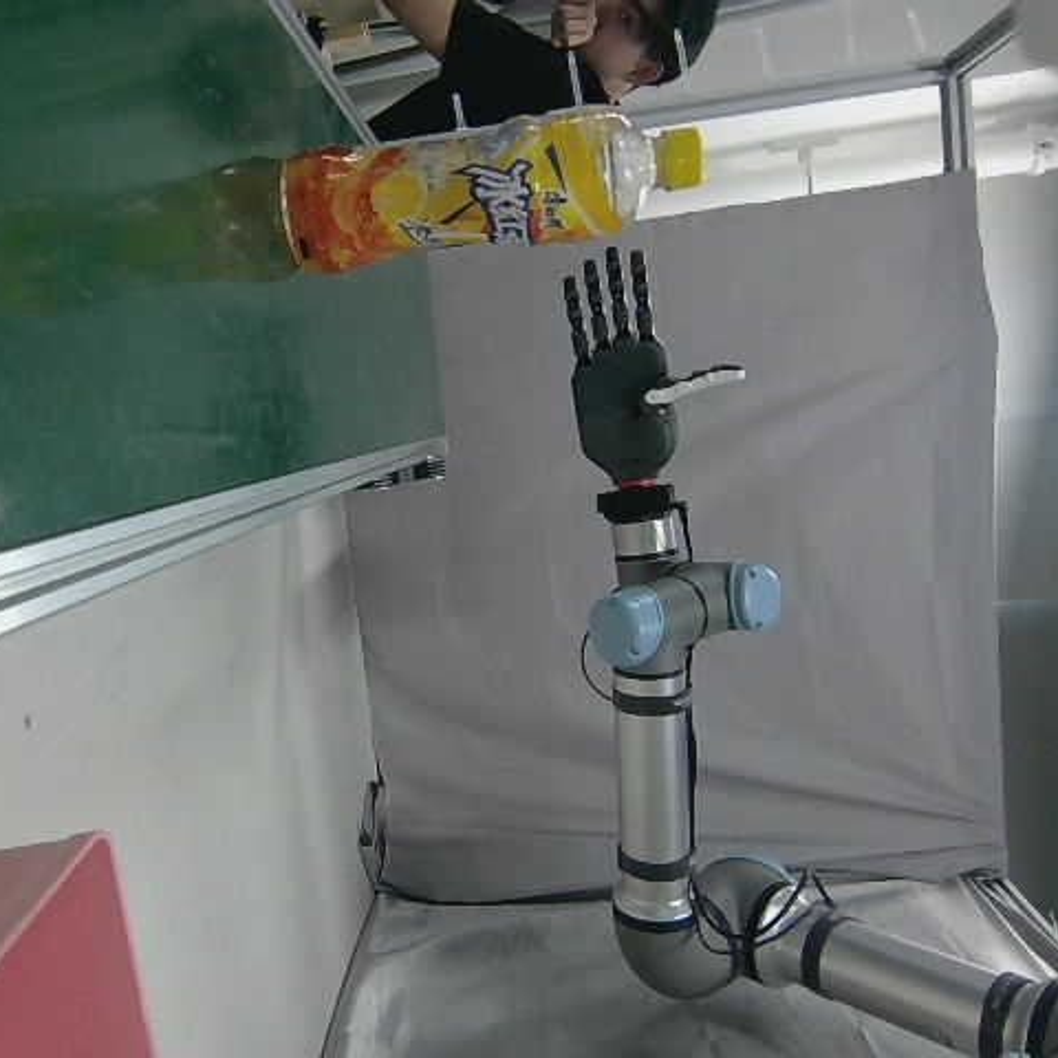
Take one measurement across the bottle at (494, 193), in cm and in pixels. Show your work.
True span: about 5.8 cm
Edges: (484, 129), (503, 244)
Span in pixels = sqrt((503 - 484)^2 + (244 - 129)^2) = 117 px
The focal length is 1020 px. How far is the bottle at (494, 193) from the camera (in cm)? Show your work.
Distance = focal length * true span / span in pixels = 1020 * 5.8 / 117 = 50.6 cm
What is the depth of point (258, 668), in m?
1.06
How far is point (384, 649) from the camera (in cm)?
158.0
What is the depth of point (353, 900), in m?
1.37
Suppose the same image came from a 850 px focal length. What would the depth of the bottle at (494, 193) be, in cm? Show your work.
Distance = focal length * true span / span in pixels = 850 * 5.8 / 117 = 42.1 cm
